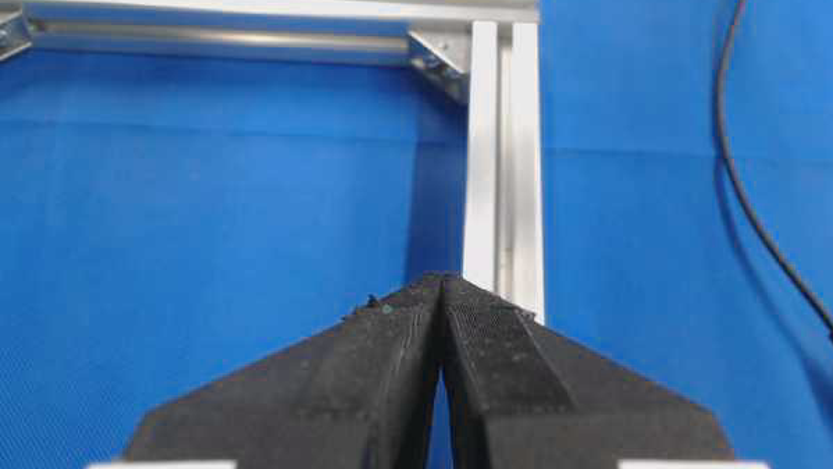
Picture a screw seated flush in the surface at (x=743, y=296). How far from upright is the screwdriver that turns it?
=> 0 degrees.
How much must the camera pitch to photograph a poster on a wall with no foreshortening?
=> 52 degrees.
